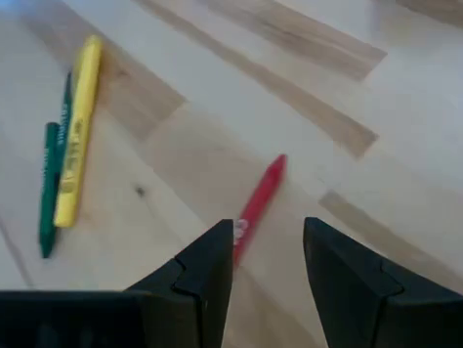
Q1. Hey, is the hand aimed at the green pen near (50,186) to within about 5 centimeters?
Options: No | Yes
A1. No

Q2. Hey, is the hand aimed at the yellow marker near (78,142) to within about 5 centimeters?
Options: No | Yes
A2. No

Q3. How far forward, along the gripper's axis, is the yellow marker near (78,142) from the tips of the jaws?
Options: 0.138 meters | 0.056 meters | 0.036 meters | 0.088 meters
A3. 0.088 meters

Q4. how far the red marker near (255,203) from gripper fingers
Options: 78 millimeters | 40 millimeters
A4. 40 millimeters

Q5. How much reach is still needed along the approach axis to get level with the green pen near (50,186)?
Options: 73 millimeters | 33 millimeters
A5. 73 millimeters

